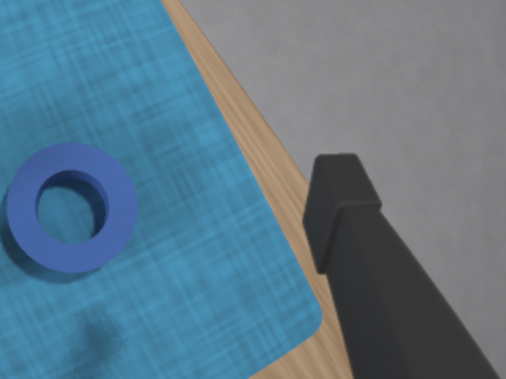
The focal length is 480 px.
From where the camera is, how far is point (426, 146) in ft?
3.646

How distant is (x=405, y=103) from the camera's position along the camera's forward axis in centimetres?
110.8

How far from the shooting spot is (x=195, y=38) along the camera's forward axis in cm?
24.6

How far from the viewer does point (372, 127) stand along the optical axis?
1.055 metres

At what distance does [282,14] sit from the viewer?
1018mm

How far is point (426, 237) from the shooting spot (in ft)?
3.492
